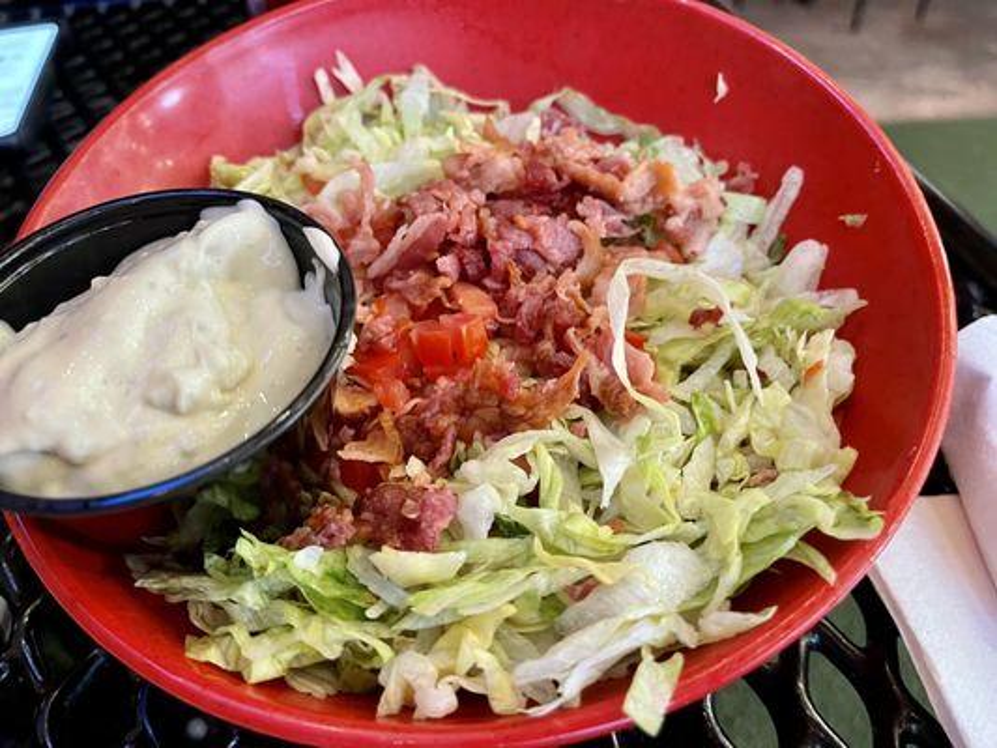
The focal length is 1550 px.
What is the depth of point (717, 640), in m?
0.280
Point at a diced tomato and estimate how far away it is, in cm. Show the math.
Position in the image: (449, 343)
Opposite edges: (416, 354), (487, 331)
Apparent size = √((487 − 416)² + (354 − 331)²) = 75 px
Real size ≈ 1.6 cm
Depth = focal length × real size ÷ apparent size = 1550 × 1.6 ÷ 75 = 33.1 cm
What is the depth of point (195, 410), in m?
0.283
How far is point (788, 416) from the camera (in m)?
0.324
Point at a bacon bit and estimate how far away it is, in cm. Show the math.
Position in the image: (404, 515)
Opposite edges: (356, 517), (455, 513)
Apparent size = √((455 − 356)² + (517 − 513)²) = 99 px
Real size ≈ 1.9 cm
Depth = focal length × real size ÷ apparent size = 1550 × 1.9 ÷ 99 = 29.7 cm
